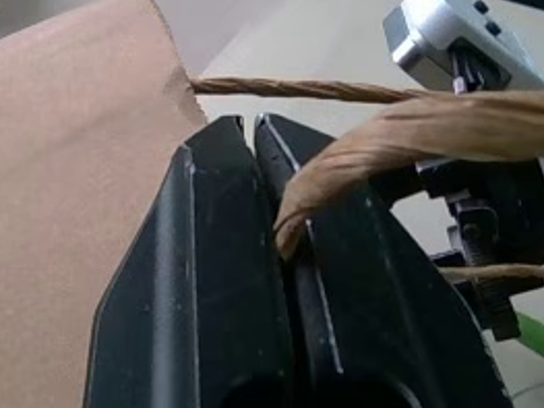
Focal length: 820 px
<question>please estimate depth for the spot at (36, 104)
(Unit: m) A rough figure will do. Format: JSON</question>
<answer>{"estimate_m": 0.15}</answer>
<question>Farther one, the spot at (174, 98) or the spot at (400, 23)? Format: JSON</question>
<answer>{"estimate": "spot at (400, 23)"}</answer>
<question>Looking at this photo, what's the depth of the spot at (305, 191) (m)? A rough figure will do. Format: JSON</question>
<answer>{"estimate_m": 0.07}</answer>
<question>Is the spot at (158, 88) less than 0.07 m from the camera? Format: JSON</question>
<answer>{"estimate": false}</answer>
